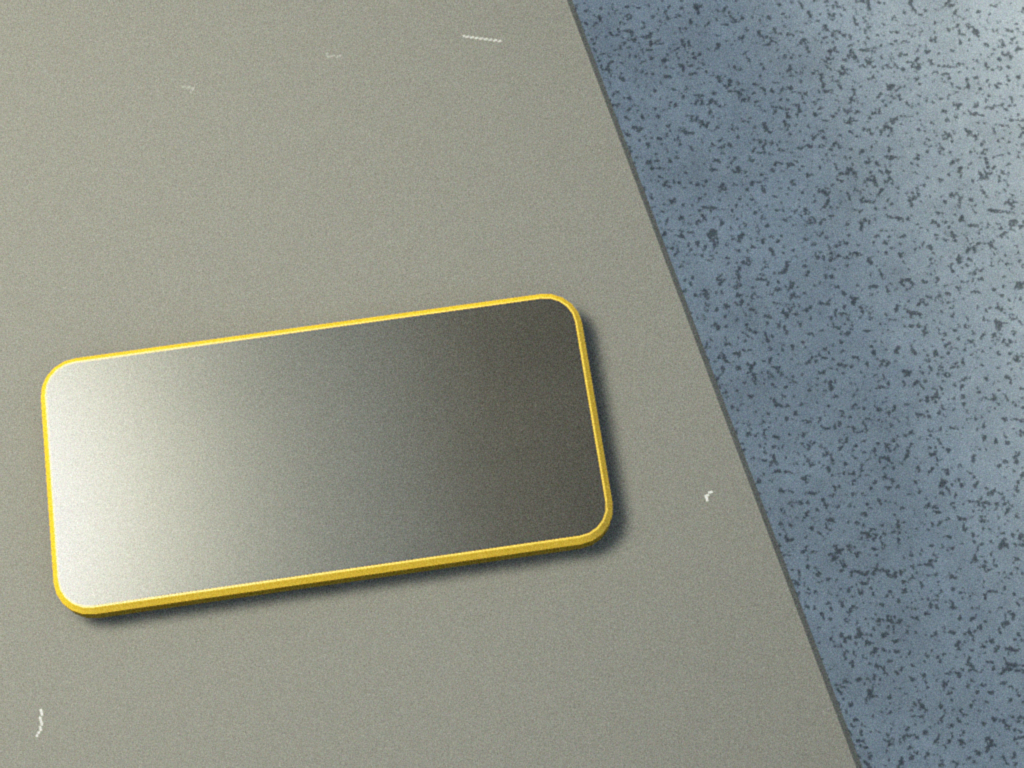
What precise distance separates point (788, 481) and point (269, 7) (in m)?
0.650

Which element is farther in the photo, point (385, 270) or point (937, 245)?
point (937, 245)

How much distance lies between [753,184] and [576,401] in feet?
2.361

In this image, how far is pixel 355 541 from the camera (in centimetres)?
51.7

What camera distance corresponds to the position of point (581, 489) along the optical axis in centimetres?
52.1

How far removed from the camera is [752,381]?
1.180 meters

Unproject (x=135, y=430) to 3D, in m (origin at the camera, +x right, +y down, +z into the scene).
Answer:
(-0.104, 0.013, 0.527)

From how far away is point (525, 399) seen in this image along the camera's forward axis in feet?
1.738

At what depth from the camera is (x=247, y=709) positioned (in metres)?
0.510

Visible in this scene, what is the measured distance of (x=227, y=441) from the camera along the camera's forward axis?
52.6cm

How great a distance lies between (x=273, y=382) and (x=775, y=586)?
14.9 centimetres

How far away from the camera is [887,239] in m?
1.210

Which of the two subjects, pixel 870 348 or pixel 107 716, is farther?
pixel 870 348

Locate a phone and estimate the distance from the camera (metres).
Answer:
[322, 455], 0.525 metres

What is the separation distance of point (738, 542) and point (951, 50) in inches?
31.80

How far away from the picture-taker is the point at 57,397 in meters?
0.531

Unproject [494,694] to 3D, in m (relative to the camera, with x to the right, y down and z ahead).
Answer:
(-0.005, 0.083, 0.511)

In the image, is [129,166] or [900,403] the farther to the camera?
[900,403]
